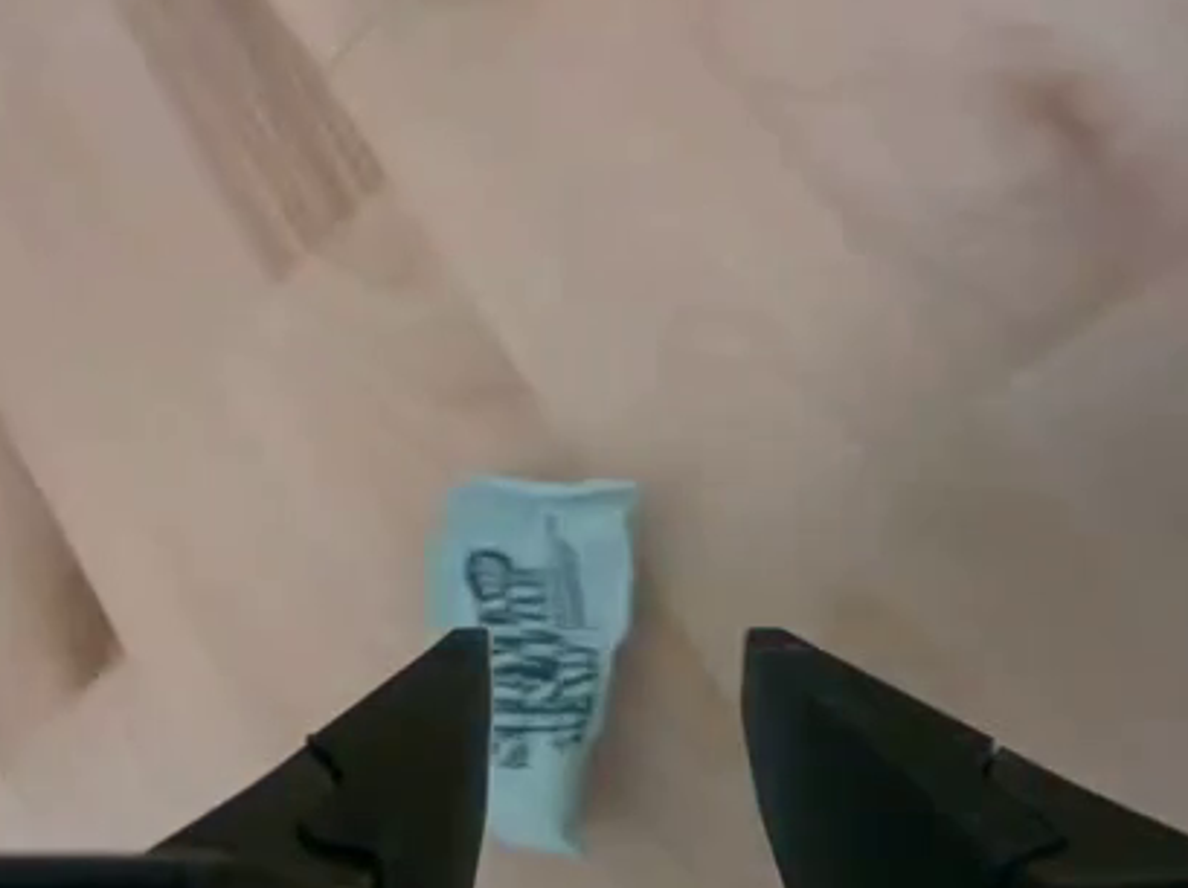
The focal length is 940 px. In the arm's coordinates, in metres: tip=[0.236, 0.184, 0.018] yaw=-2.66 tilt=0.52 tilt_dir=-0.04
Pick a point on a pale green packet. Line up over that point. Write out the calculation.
Pale green packet: at (533, 547)
Going straight down, the gripper lands at: (681, 615)
Offset right in the picture ≈ -0.020 m
Offset up in the picture ≈ 0.009 m
Picture right, in the arm's axes = (cos(yaw), sin(yaw)) = (cos(-2.66), sin(-2.66)) = (-0.886, -0.463)
Picture up, in the arm's axes = (-sin(yaw), cos(yaw)) = (0.463, -0.886)
Move = offset right × picture right + offset up × picture up = -0.020 × (-0.886, -0.463) + 0.009 × (0.463, -0.886) = (0.022, 0.001) m
Target = tip + move = (0.236, 0.184) + (0.022, 0.001) = (0.258, 0.185) m
Distance to move = √(0.022² + 0.001²) = 0.022 m
Already lined up (within 0.02 m)? 0.022 ≥ 0.02, so no
